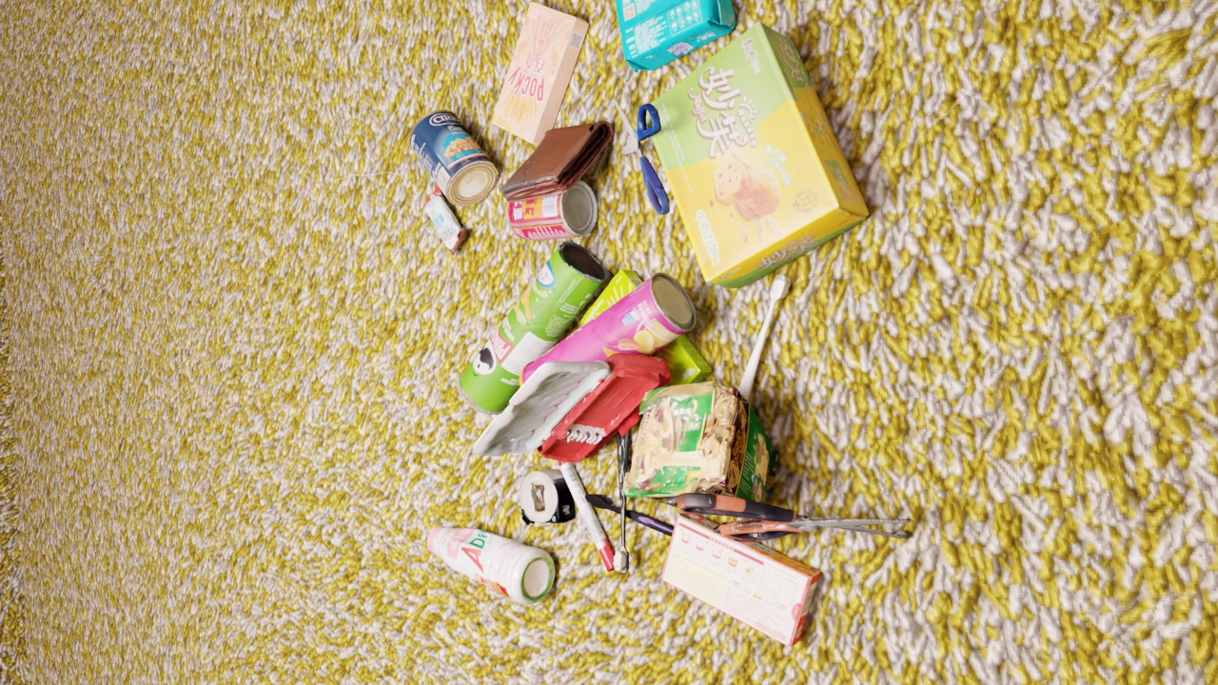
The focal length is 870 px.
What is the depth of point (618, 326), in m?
0.909
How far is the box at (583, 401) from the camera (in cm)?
93.4
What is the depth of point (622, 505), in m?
0.977
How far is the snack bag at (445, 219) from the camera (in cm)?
118.6
